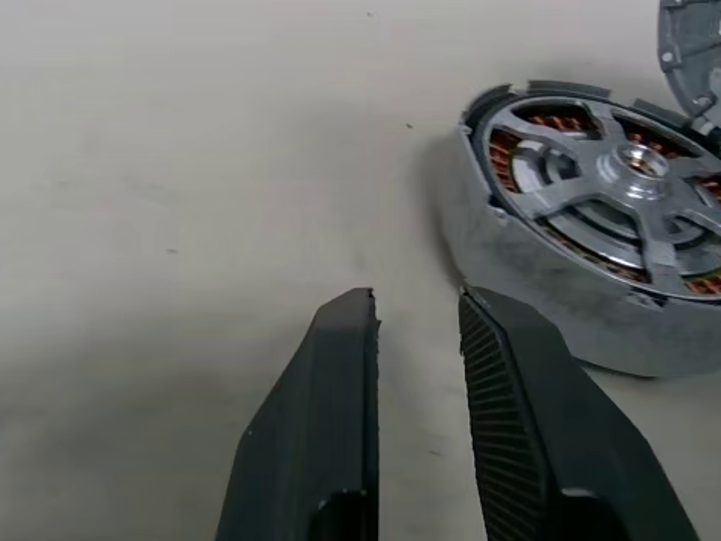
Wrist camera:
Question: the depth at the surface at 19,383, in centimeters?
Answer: ~10.7 centimeters

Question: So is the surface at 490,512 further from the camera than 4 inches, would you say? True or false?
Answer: False

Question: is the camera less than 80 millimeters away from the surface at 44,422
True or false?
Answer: False

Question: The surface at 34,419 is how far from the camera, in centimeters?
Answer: ~10.2 centimeters

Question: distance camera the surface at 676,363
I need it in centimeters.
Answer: ~13.3 centimeters

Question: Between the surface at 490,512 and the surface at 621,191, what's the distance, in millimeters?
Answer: ~93 millimeters

